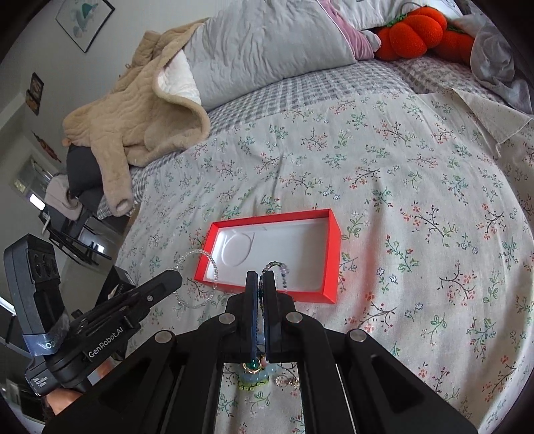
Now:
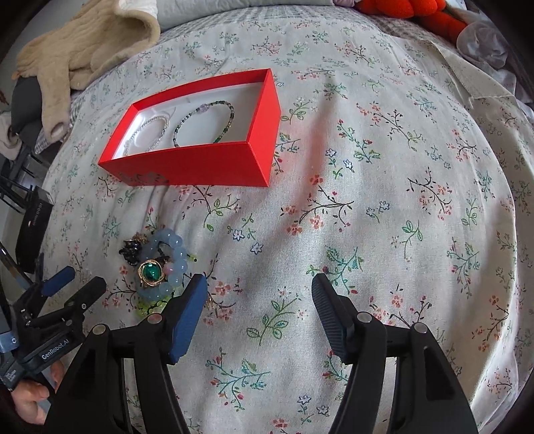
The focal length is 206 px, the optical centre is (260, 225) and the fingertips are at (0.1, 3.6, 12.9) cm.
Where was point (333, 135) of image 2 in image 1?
[382, 253]
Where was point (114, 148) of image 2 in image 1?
[205, 265]
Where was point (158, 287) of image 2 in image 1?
[257, 374]
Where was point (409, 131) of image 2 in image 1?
[444, 226]
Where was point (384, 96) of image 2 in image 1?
[423, 191]
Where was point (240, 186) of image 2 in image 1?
[315, 303]
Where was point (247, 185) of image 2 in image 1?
[321, 302]
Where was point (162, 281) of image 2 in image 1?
[260, 370]
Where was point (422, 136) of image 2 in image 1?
[455, 226]
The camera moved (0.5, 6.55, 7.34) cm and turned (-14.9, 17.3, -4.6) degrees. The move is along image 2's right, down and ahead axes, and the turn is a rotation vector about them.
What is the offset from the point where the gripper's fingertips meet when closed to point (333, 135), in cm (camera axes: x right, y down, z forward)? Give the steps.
Same point in image 1: (382, 253)
Lens distortion: too large to triangulate
Estimated depth ≈ 17.1 cm
Right of the camera ≈ 6.9 cm
Down from the camera ≈ -8.5 cm
From the fingertips = (right, down, depth) - fingertips = (6.9, -8.5, 17.1) - (0.1, 3.6, 12.9) = (6.8, -12.1, 4.2) cm
If I closed now, would that point be between the fingertips? no
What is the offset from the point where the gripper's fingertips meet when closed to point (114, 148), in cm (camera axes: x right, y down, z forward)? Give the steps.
Same point in image 1: (205, 265)
Lens distortion: too large to triangulate
Estimated depth ≈ 18.1 cm
Right of the camera ≈ -17.0 cm
Down from the camera ≈ -9.0 cm
From the fingertips = (right, down, depth) - fingertips = (-17.0, -9.0, 18.1) - (0.1, 3.6, 12.9) = (-17.1, -12.6, 5.2) cm
If I closed now, would that point be between the fingertips? no
